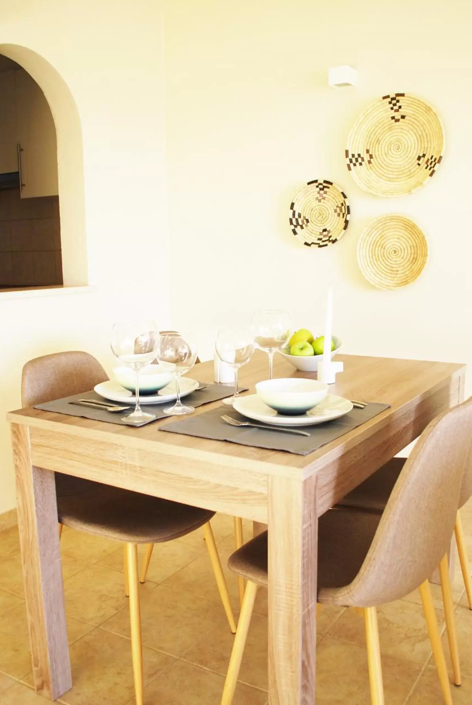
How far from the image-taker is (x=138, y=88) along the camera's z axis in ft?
11.0

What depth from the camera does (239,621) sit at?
1529 millimetres

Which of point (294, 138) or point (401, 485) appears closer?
point (401, 485)

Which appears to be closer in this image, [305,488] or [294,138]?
[305,488]

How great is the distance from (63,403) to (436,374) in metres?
1.10

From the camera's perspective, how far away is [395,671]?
71.5 inches

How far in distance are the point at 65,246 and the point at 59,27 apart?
0.94 metres

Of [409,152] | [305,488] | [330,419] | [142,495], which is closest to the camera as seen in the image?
[305,488]

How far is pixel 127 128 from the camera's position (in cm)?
331

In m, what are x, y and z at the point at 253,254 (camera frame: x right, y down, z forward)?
(0.09, -0.49, 3.37)

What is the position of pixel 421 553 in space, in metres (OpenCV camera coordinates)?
(0.39, 0.42, 1.37)

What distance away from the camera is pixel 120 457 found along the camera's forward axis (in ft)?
4.82

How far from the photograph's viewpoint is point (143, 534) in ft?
5.43

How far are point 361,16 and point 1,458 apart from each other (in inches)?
96.1

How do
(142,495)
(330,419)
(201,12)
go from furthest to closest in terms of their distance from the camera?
(201,12) → (142,495) → (330,419)

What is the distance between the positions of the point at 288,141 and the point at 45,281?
7.12 ft

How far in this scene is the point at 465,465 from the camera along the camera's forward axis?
1.75m

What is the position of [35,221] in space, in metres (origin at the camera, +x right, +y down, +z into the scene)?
(-1.36, -0.89, 4.58)

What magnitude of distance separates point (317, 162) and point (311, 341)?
139 centimetres

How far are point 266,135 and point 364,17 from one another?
67 cm

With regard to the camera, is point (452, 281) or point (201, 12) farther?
point (201, 12)

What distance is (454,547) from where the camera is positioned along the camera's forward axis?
224cm

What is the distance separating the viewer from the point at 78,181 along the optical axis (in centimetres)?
310
